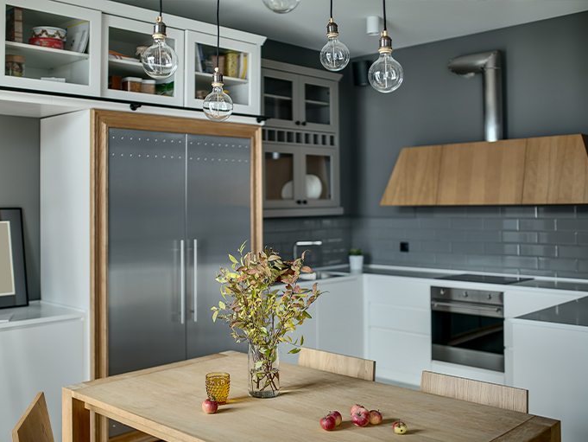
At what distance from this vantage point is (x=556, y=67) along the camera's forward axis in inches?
178

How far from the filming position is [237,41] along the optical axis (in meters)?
4.08

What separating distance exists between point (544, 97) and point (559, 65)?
255mm

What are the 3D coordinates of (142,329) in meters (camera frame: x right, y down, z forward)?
(-0.93, 0.67, 3.57)

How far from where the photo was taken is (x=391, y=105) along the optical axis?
18.0ft

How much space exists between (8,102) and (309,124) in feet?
8.69

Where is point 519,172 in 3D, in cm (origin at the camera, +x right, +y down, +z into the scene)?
(170, -36, 443)

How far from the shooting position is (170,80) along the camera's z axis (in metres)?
3.70

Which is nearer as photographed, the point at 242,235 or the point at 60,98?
the point at 60,98

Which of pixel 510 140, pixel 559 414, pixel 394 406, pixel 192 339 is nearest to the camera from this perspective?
pixel 394 406

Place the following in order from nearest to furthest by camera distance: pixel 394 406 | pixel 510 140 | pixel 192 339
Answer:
1. pixel 394 406
2. pixel 192 339
3. pixel 510 140

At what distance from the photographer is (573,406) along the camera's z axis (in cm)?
295

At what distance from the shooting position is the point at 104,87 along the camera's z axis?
341 centimetres

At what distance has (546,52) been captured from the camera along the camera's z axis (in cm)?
457

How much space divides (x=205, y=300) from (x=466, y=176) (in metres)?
2.32

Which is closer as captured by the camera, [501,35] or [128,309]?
[128,309]

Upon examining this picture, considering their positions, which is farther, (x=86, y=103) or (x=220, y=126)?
(x=220, y=126)

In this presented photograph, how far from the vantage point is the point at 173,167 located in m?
3.72

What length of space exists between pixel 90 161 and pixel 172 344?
4.11ft

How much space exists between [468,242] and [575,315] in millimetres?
1874

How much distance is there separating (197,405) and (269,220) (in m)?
3.06

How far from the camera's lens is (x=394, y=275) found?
4936mm

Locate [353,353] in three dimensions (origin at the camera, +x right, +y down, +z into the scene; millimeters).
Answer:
(502, 1115, 4936)
